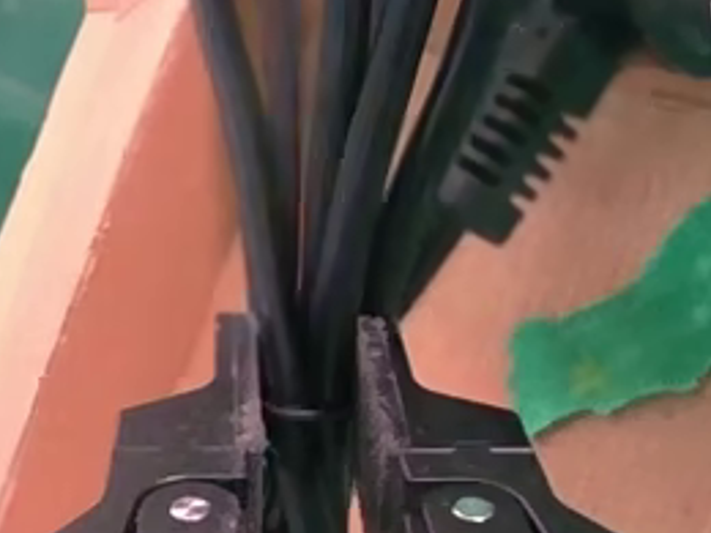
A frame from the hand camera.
Prompt: which one is more distant the spot at [356, 282] or the spot at [438, 293]
Response: The spot at [438, 293]

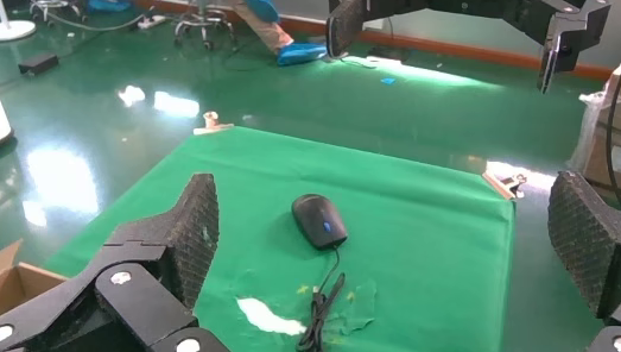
Prompt: which one is more distant the spot at [179, 331] or the spot at [449, 27]
Response: The spot at [449, 27]

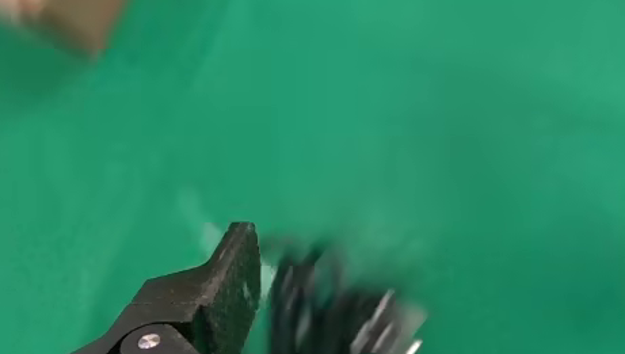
Prompt: which one is more distant the spot at [567, 282] or the spot at [182, 133]
Response: The spot at [182, 133]

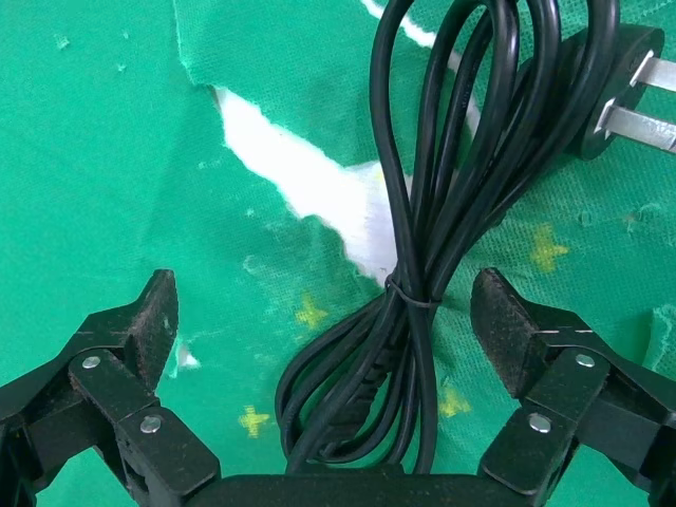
Prompt: which one is more distant the spot at [527, 104] or the spot at [417, 52]
Response: The spot at [417, 52]

